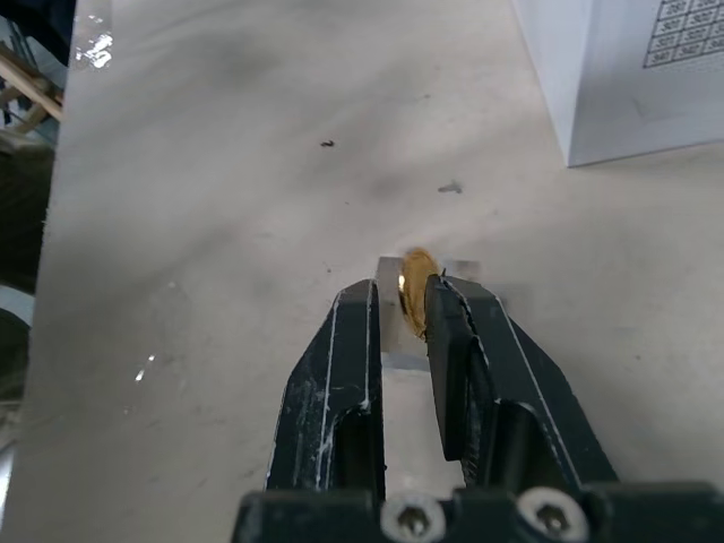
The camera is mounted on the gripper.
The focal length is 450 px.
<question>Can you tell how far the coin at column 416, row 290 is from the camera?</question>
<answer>Roughly 10.3 cm</answer>
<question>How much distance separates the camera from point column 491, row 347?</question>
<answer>Roughly 6.9 cm</answer>
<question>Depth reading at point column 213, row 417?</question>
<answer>Roughly 14.2 cm</answer>
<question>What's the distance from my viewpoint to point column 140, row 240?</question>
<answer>Roughly 19.3 cm</answer>
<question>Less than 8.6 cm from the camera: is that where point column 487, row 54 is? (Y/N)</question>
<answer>N</answer>
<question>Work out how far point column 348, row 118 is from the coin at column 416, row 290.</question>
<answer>Roughly 11.9 cm</answer>
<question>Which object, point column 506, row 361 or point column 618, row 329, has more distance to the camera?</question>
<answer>Point column 618, row 329</answer>
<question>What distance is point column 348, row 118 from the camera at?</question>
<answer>Roughly 19.7 cm</answer>
